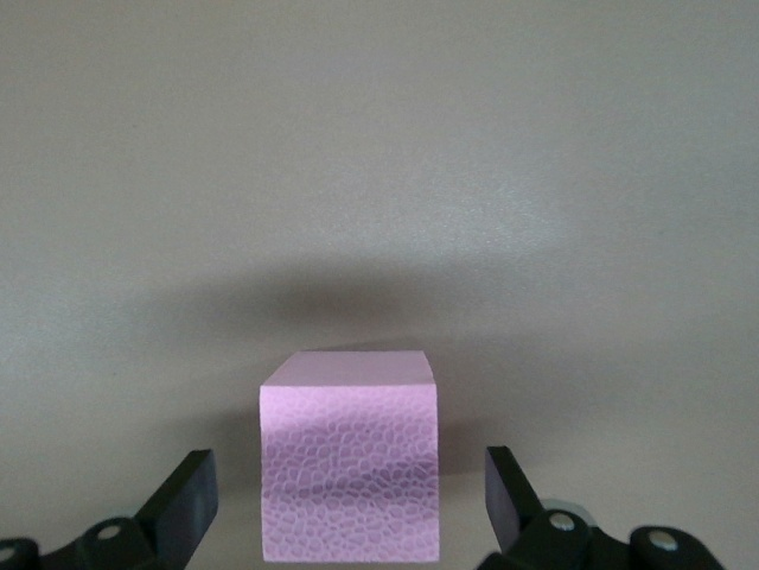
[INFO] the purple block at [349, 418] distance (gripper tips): 0.02 m.
